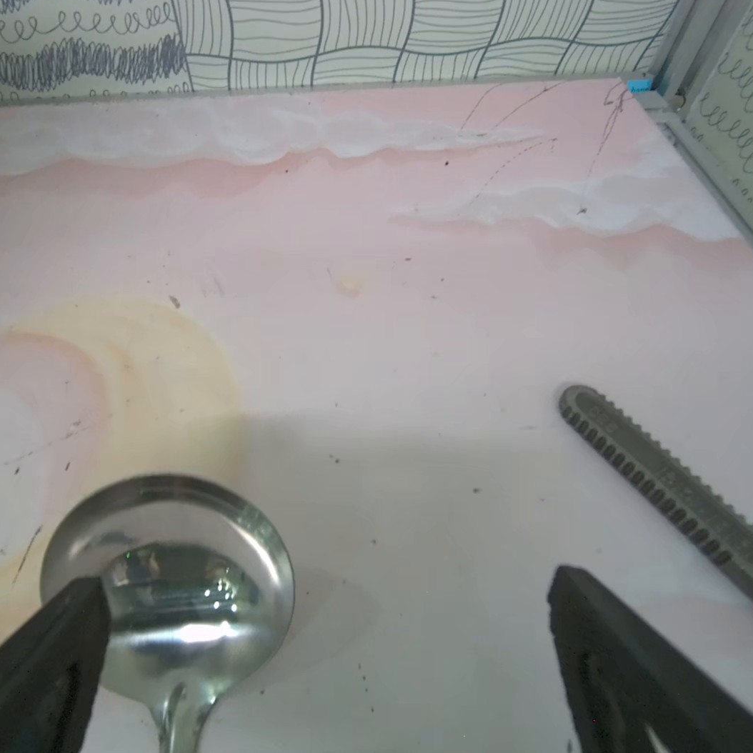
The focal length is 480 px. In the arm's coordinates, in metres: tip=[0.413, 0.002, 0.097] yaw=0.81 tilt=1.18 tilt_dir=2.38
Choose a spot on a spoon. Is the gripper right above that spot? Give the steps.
Spoon: at (188, 560)
Where the gripper would land: (327, 663)
Error right in the picture ≈ -0.038 m
Error up in the picture ≈ 0.017 m
Picture right, in the arm's axes = (cos(yaw), sin(yaw)) = (cos(0.81), sin(0.81)) = (0.689, 0.724)
Picture up, in the arm's axes = (-sin(yaw), cos(yaw)) = (-0.724, 0.689)
Move = error right × picture right + error up × picture up = -0.038 × (0.689, 0.724) + 0.017 × (-0.724, 0.689) = (-0.038, -0.016) m
New position = tip + move = (0.413, 0.002) + (-0.038, -0.016) = (0.375, -0.014) m
Length of the move = √((-0.038)² + (-0.016)²) = 0.041 m
Lined up (within 0.02 m)? 0.041 ≥ 0.02, so no
